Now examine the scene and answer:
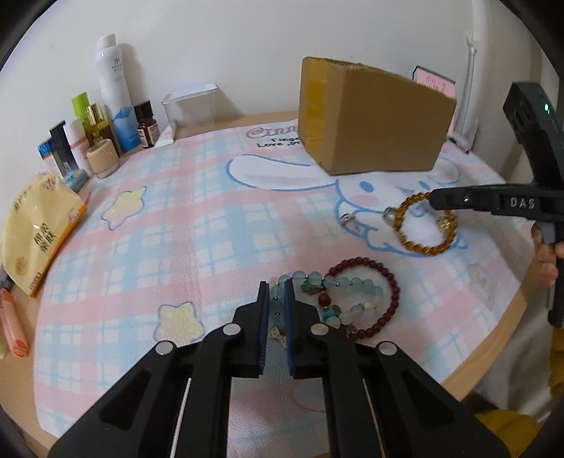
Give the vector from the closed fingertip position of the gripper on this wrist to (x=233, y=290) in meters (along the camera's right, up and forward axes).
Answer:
(-0.029, 0.000, 0.003)

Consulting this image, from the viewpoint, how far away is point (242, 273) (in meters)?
0.142

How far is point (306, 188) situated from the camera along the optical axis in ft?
0.676

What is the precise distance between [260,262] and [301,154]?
0.535ft

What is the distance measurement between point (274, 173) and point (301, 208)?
0.061 meters

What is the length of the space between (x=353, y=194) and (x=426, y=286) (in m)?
0.111

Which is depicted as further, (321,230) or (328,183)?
(328,183)

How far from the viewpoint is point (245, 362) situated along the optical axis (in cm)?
6.6

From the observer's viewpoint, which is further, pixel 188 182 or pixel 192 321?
pixel 188 182

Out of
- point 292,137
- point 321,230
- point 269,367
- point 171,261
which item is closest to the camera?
point 269,367

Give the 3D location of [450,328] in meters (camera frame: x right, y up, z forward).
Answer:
(0.122, -0.066, 0.108)

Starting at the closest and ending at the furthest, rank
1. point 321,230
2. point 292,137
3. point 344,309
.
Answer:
point 344,309 → point 321,230 → point 292,137

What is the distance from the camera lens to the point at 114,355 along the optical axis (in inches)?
3.73

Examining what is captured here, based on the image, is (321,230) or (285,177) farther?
(285,177)

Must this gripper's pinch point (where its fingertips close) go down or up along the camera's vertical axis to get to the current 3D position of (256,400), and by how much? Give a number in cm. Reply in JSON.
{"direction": "down", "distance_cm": 5.0}

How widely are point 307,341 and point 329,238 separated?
0.101 metres

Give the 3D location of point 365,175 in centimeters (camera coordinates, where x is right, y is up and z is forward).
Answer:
(9.7, 6.8, 22.2)

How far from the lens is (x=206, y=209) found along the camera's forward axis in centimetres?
18.5

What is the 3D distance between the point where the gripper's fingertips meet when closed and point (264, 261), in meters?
0.027

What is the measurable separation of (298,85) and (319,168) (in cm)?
27.5

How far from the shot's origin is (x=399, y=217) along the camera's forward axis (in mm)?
167

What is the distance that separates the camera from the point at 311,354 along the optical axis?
2.73 inches

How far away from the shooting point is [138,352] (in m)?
0.100

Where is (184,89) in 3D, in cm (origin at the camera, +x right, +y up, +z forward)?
(-17.7, 27.4, 30.7)

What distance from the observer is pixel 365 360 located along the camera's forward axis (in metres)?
0.066

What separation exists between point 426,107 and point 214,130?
1.042 ft

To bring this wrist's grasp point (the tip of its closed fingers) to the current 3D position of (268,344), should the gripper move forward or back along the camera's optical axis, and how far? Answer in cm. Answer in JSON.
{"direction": "back", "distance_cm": 2.0}
